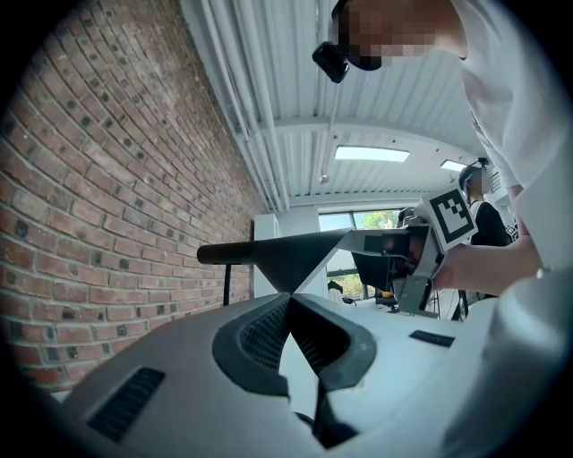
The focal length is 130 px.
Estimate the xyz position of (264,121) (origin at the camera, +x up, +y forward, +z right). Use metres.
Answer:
(1.346, 1.454, -0.303)

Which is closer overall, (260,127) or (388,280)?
(388,280)

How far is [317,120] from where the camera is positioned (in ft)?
4.612

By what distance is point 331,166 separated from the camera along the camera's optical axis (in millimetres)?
2371

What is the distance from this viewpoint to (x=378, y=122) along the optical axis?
4.505 ft

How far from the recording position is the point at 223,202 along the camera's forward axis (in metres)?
1.088

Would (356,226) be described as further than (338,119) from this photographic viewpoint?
Yes

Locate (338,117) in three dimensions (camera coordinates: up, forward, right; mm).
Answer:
(1413, 1408, 654)

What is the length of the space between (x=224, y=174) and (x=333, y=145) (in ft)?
5.738

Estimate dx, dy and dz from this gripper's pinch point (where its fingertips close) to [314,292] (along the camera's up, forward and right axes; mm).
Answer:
(-1257, 2388, 515)

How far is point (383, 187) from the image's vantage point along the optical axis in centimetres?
295.9

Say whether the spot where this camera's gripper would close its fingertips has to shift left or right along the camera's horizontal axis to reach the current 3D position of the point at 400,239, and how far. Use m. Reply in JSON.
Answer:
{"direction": "right", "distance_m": 0.123}

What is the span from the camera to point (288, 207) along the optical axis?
9.899 ft

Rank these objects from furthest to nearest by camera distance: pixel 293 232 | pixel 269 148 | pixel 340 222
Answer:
1. pixel 340 222
2. pixel 293 232
3. pixel 269 148

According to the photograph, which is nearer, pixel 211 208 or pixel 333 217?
pixel 211 208

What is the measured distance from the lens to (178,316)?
18.87 inches

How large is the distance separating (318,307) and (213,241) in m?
0.995

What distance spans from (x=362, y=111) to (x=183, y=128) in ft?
6.587

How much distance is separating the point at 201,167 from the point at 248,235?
1.021 m

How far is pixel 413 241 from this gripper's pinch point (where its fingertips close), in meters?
0.142

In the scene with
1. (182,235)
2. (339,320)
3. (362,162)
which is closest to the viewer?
(339,320)

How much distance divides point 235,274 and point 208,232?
0.538 m

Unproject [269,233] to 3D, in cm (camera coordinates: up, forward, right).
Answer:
(-9.6, 168.9, -24.4)

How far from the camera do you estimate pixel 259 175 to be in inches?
77.51

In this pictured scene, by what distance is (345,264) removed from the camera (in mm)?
3012

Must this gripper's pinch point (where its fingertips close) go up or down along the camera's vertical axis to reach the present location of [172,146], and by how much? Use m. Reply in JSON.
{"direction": "up", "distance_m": 0.469}

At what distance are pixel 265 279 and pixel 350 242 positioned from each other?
4.926ft
